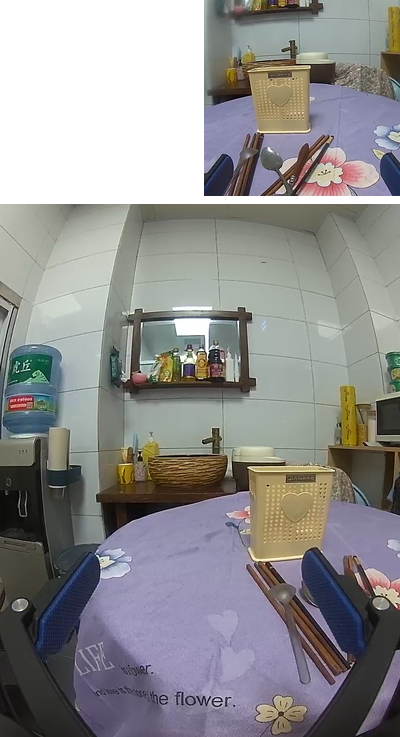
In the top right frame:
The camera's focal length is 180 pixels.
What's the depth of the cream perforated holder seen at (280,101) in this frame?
0.409 meters.
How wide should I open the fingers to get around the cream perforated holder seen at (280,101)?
0.131 meters.
